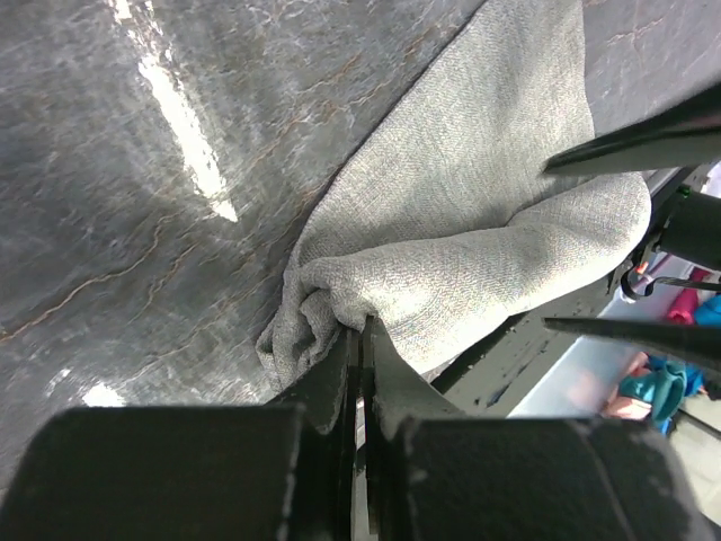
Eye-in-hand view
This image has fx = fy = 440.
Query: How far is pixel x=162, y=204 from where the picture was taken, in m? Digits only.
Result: 0.109
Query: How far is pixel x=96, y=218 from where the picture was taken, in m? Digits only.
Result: 0.100
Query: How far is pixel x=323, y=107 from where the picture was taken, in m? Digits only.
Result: 0.128
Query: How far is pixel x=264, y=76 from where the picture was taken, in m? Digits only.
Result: 0.112
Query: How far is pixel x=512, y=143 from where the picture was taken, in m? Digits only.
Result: 0.198
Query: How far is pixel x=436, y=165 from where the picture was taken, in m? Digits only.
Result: 0.170
